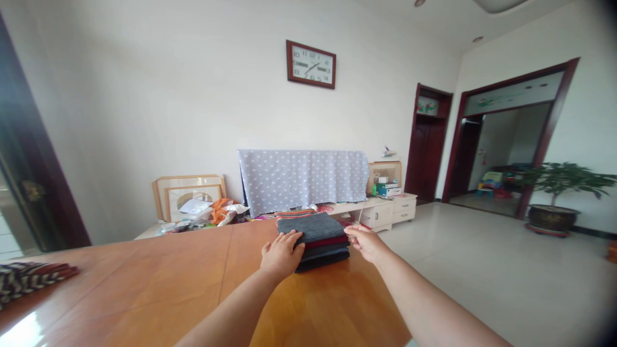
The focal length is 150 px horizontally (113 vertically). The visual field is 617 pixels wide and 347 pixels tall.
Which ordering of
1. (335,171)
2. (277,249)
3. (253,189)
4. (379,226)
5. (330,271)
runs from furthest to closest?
(379,226)
(335,171)
(253,189)
(330,271)
(277,249)

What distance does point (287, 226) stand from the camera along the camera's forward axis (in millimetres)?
508

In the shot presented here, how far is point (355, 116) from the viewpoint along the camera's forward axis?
181.0cm

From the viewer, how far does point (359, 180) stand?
1.789 m

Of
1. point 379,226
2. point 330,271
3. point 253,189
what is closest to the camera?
point 330,271

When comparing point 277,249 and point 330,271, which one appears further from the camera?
point 330,271

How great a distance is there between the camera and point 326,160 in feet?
5.010

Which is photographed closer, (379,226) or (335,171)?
(335,171)

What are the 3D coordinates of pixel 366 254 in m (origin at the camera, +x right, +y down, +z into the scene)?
(0.141, 0.254, 0.385)

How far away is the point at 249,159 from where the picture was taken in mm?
1232

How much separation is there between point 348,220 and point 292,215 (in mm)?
1411

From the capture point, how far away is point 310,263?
17.51 inches

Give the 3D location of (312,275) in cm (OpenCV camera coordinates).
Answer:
(0.8, 35.9, 42.8)

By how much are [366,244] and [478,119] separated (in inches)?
165.18

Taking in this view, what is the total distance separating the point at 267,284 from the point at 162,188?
1618 mm

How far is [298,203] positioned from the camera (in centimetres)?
151.7

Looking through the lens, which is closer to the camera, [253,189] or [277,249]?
[277,249]

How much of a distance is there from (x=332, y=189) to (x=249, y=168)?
2.859 feet

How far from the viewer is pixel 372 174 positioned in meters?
2.157

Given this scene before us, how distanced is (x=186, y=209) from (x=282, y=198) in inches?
32.28

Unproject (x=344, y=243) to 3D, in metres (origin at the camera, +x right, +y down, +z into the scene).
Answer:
(0.113, 0.282, 0.498)

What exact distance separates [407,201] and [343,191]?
99.2 centimetres

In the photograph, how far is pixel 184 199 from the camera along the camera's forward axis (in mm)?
1547
